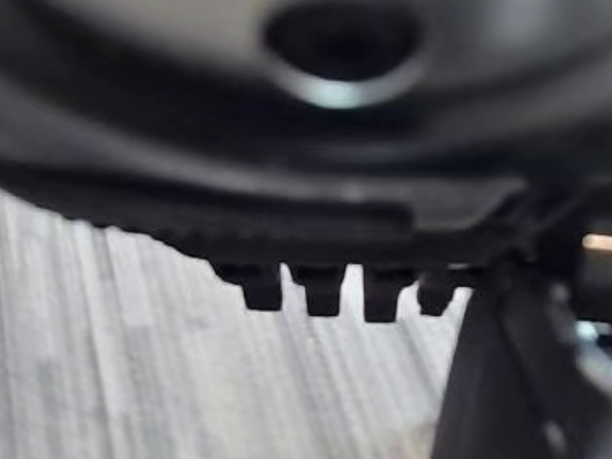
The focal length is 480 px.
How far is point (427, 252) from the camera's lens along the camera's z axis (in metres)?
0.065

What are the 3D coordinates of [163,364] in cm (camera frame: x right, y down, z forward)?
(-18.3, 17.4, 62.7)

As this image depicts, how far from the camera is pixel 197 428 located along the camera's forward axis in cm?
58.7

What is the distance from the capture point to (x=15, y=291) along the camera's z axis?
0.699 meters

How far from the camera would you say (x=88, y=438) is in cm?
59.8

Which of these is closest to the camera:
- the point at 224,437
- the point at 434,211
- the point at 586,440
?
the point at 586,440

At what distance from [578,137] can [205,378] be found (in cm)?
62.3

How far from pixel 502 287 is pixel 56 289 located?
0.735m

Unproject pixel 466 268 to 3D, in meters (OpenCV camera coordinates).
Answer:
(0.025, 0.006, 0.073)

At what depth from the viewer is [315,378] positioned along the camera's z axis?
60.5 cm

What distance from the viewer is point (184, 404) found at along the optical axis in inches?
23.68

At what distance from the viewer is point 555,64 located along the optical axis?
0.142 feet

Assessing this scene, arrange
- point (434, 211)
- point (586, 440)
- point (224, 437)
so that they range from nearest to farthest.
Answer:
1. point (586, 440)
2. point (434, 211)
3. point (224, 437)

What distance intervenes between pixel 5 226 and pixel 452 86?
0.823 metres

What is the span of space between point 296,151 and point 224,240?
0.027 m

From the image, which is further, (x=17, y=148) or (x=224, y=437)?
(x=224, y=437)

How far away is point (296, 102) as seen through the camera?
0.050 metres

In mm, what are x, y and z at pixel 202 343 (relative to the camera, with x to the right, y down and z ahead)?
(-135, 149, 635)

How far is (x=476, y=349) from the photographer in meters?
0.062

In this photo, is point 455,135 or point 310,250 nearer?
point 455,135

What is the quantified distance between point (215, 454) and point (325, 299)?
1.694 feet
